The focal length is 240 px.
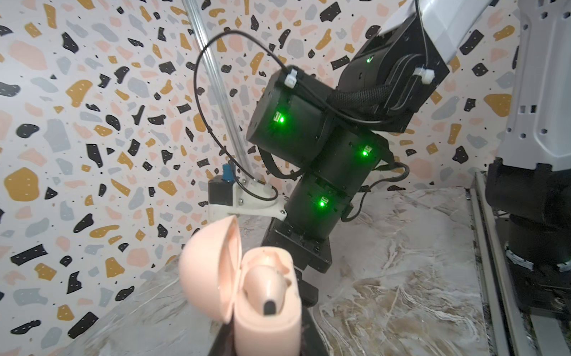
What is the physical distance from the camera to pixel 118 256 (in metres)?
0.599

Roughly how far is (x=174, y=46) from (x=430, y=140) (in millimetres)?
817

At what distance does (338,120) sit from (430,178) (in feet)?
2.028

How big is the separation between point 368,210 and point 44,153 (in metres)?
0.768

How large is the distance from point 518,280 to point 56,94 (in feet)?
2.980

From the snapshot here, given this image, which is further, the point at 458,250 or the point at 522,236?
the point at 458,250

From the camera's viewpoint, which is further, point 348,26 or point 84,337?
point 348,26

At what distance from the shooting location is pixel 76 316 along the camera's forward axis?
513 mm

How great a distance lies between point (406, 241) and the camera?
497 mm

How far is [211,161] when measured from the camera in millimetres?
879

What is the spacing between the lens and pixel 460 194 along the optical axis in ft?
1.959

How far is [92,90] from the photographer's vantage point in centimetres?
57.4

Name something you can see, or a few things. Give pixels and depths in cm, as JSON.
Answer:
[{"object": "pink charging case", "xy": [267, 317], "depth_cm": 6.6}]

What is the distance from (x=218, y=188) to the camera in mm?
264

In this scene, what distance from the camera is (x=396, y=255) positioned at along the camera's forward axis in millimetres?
471

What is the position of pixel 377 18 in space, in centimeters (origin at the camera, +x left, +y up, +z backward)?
(-23.3, 38.4, -65.8)

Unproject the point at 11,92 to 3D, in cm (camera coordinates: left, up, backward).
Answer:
(55.7, 16.4, -45.3)

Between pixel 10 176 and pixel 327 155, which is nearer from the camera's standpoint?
pixel 327 155
